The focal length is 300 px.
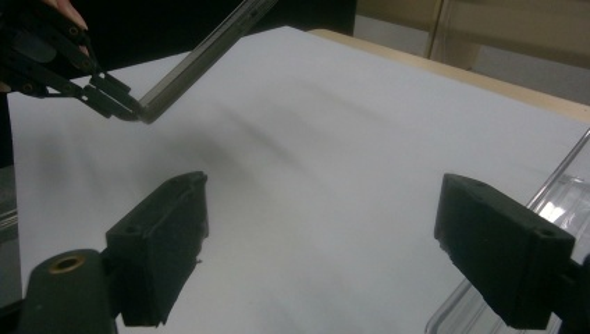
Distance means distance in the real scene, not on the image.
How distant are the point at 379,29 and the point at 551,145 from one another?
220.8 cm

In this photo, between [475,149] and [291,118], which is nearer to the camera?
[475,149]

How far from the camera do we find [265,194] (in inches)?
10.23

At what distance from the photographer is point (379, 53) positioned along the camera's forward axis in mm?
562

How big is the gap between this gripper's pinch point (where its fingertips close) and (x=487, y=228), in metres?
0.06

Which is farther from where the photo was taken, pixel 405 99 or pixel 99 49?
pixel 99 49

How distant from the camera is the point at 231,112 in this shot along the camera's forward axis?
14.72 inches

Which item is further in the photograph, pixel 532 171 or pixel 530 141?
pixel 530 141

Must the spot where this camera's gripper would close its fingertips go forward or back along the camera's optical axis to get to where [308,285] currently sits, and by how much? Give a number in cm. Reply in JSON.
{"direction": "forward", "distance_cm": 8.1}

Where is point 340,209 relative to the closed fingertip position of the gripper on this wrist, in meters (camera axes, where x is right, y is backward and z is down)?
(0.028, -0.131, 0.027)

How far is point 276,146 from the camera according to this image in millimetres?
314

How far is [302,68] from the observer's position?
1.551 ft

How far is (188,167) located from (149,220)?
23.6cm

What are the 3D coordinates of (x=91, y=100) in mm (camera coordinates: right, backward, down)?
(-151, -222, -49)

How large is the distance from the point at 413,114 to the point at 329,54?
0.22 meters

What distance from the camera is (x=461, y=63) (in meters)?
1.90

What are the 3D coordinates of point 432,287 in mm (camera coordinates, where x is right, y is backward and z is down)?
(86, -189, 75)

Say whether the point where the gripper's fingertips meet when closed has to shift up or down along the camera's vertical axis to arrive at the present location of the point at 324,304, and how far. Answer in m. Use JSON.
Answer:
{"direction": "down", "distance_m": 0.077}

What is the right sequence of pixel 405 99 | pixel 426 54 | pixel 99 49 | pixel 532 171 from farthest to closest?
1. pixel 426 54
2. pixel 99 49
3. pixel 405 99
4. pixel 532 171

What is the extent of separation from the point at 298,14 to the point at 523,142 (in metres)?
1.24

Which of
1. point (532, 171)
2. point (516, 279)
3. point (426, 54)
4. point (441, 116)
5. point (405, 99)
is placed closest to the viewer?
point (516, 279)

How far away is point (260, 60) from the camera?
19.86 inches

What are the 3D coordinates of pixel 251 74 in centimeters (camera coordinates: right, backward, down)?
(-6.6, -45.8, -14.1)

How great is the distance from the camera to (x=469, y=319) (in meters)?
0.17

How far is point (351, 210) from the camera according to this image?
24.2 centimetres

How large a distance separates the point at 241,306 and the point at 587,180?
29.4cm

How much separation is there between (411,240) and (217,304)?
13.9 centimetres
